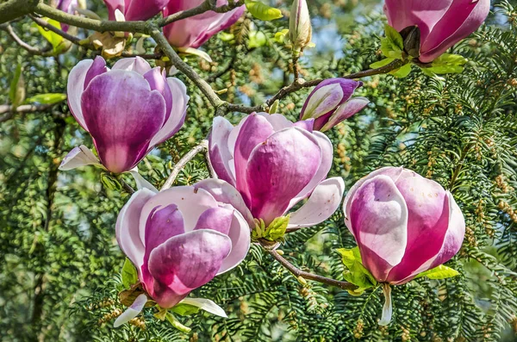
the green leaf seen at (x=447, y=64) width (real): 1.5 centimetres.
the magnolia blossom seen at (x=401, y=224) width: 7.7 centimetres.
length (the pink and white petal seen at (x=380, y=225)): 6.9 centimetres.
farther target (the pink and white petal seen at (x=380, y=225), the dried bud husk seen at (x=412, y=40)): The dried bud husk.
